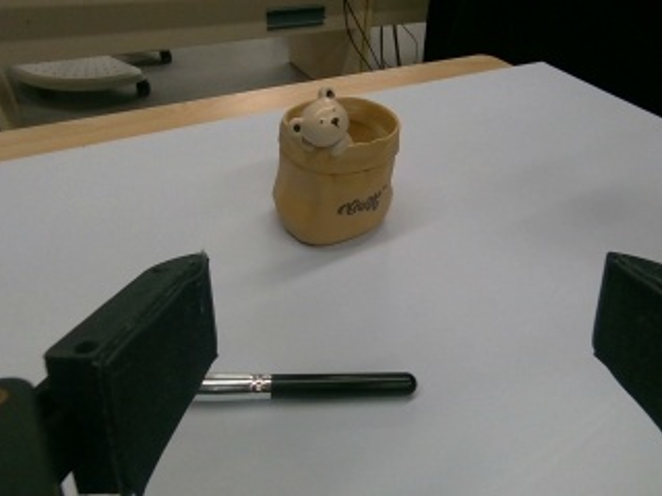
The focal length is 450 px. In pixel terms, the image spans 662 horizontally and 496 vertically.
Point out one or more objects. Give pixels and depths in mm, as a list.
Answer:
- brush (307, 385): 224 mm

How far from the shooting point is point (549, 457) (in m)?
0.208

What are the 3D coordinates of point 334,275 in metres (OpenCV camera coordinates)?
(0.002, 0.018, 0.294)

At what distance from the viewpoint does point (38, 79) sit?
5.395ft

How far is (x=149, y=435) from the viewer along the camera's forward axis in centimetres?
7.3

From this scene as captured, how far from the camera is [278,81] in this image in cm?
198.3

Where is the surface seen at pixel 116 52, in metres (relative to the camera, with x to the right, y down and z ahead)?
(-0.611, -0.560, 1.319)

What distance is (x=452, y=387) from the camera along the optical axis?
0.773 feet

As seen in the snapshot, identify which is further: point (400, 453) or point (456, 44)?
point (456, 44)

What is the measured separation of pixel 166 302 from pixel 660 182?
475 millimetres

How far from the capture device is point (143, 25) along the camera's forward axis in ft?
4.287

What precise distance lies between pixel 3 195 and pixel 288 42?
2.038m

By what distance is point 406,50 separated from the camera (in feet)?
6.281

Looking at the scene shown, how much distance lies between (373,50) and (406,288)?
5.707ft

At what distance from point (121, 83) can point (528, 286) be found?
5.953 feet

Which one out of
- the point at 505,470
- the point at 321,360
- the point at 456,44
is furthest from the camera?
the point at 456,44

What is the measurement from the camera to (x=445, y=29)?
1482 millimetres

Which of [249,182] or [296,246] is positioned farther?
[249,182]
